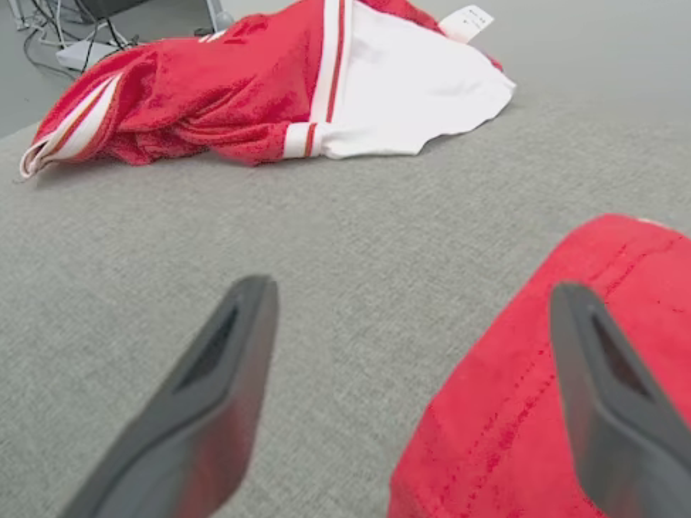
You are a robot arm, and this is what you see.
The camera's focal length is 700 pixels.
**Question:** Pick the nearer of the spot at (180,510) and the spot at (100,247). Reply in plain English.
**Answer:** Closer: the spot at (180,510)

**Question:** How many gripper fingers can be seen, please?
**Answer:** Two

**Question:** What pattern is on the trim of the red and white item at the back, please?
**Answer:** Stripes

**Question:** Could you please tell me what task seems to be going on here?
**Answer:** Handling clothes or cloth items

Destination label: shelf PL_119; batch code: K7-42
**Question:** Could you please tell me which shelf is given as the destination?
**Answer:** PL_119

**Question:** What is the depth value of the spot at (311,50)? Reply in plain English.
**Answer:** Around 40.8cm.

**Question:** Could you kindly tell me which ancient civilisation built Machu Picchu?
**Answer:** The Inca

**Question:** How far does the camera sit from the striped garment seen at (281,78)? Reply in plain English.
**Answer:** Looks like 39.2cm.

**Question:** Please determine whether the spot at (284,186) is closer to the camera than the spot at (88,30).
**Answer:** Yes

